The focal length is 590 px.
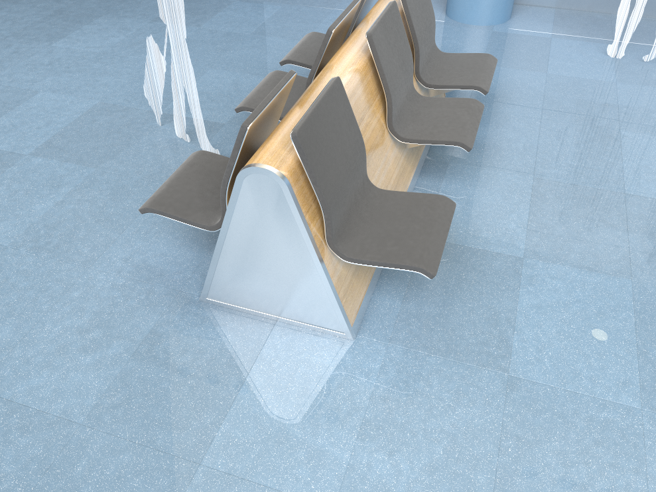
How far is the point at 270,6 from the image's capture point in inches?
220

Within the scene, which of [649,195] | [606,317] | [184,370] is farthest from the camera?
[649,195]

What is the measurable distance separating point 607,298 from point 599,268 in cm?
20

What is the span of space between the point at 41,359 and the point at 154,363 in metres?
0.47

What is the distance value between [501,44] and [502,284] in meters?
2.91

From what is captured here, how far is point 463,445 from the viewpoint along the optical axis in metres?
2.11

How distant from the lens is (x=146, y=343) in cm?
247

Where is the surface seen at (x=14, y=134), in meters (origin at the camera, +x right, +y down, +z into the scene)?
(-2.02, -0.72, 3.78)

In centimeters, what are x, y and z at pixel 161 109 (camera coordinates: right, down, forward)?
(-106, -87, 374)

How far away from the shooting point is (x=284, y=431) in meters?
2.16

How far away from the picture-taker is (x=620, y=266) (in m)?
2.83

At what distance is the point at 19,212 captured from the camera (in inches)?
124

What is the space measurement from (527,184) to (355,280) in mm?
1406

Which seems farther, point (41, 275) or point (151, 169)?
point (151, 169)

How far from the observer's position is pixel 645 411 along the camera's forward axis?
2.23 metres

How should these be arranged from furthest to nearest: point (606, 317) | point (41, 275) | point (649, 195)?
1. point (649, 195)
2. point (41, 275)
3. point (606, 317)

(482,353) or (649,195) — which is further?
(649,195)

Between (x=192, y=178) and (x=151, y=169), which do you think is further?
(x=151, y=169)

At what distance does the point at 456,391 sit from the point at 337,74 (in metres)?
1.45

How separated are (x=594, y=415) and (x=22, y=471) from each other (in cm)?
207

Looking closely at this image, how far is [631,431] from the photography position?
216 cm

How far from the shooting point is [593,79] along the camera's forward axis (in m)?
4.40

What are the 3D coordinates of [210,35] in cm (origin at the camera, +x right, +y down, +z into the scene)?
(-101, -181, 505)
